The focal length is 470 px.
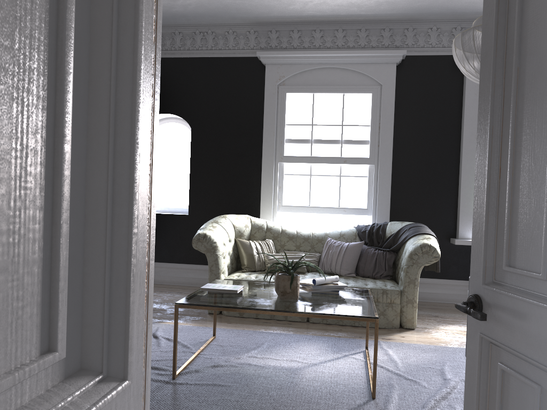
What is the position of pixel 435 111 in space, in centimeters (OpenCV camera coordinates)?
(227, -144, 664)

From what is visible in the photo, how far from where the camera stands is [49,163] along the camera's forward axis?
56 centimetres

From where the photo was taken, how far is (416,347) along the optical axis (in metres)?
4.46

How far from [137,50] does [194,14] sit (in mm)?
6546

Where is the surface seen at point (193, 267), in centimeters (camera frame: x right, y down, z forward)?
(-121, 81, 719)

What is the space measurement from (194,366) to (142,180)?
10.8 feet

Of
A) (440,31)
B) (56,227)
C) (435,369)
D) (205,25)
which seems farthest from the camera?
(205,25)

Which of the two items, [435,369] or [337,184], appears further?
[337,184]

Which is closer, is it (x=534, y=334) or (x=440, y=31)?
(x=534, y=334)

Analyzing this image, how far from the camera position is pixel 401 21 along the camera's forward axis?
21.5 ft

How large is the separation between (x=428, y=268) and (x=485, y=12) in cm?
452

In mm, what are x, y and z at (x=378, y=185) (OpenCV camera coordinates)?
(1471, -406, 6639)

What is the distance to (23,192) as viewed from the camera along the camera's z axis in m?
0.52

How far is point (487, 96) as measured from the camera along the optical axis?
63.3 inches

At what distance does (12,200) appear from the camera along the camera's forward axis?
0.50m

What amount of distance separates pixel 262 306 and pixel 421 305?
3676mm

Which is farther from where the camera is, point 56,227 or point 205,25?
point 205,25

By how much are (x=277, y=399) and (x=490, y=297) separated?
6.54ft

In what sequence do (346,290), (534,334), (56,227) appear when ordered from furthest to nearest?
(346,290) → (534,334) → (56,227)

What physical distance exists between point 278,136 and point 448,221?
2701 mm

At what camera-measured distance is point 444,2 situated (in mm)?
5940

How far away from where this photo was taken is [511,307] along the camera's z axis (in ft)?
4.71

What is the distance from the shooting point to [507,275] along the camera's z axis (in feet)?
4.90
